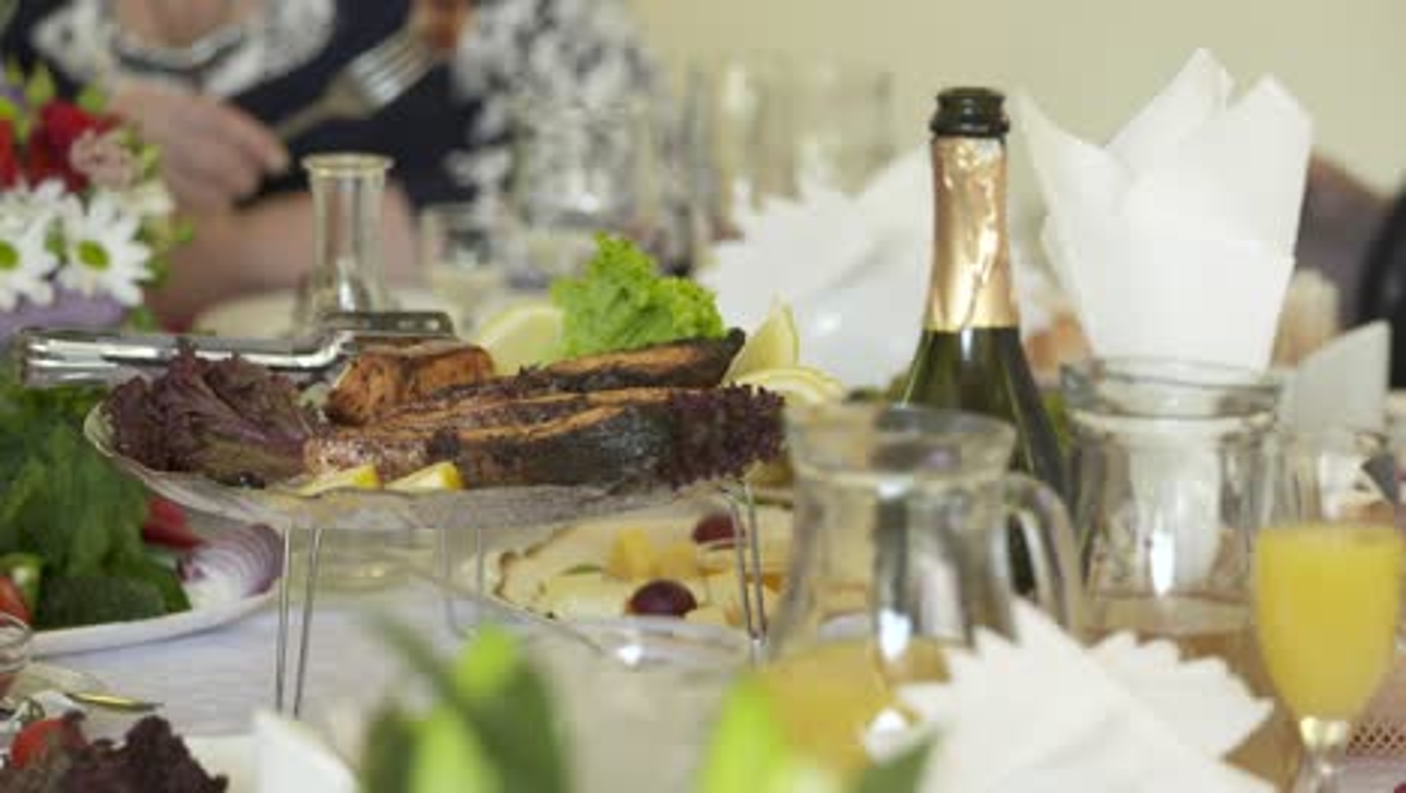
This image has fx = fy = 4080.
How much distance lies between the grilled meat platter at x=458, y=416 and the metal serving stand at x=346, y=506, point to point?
0.13 metres.
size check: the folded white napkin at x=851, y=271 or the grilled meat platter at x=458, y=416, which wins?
The grilled meat platter.
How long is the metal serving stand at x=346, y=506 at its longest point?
0.37 metres.
